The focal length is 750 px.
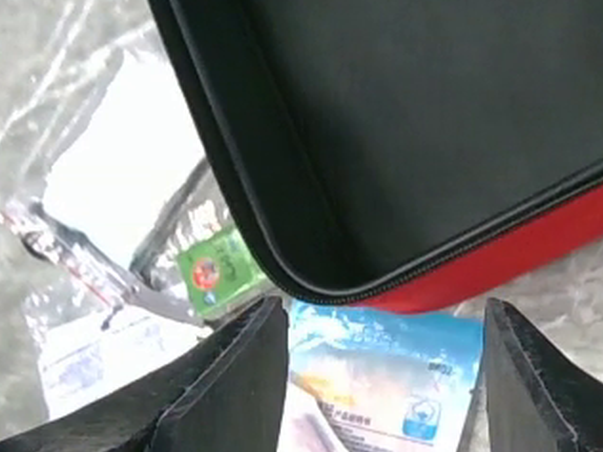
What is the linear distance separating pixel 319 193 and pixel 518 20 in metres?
0.12

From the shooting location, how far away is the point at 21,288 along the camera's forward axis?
44.2 centimetres

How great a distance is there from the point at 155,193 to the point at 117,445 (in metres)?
0.33

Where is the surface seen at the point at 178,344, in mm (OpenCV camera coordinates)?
(-59, 58, 380)

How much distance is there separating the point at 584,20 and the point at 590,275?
113 mm

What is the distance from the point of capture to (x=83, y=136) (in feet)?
1.37

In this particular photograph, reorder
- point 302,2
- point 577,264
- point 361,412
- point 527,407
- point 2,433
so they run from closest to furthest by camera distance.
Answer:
1. point 527,407
2. point 577,264
3. point 361,412
4. point 302,2
5. point 2,433

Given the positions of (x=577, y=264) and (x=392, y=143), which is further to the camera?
(x=392, y=143)

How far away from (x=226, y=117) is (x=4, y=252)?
0.21m

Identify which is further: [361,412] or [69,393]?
[69,393]

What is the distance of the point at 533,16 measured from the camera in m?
0.33

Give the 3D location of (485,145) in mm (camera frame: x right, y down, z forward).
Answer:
(82, -36, 327)

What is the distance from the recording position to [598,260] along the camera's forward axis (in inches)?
11.87

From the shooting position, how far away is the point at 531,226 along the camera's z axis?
25.0cm

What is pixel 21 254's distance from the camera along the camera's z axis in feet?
1.47

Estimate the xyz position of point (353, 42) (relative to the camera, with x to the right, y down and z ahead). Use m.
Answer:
(0.026, -0.089, 0.366)

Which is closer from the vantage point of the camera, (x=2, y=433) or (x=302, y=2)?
(x=302, y=2)

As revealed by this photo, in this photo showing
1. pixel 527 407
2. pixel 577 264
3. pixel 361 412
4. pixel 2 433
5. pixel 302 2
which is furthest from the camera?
pixel 2 433

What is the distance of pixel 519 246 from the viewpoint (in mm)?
267

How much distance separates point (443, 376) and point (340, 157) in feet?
0.37

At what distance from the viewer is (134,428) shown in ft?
0.28

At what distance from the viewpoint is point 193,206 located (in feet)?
1.30

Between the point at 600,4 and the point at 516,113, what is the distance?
6.0 cm
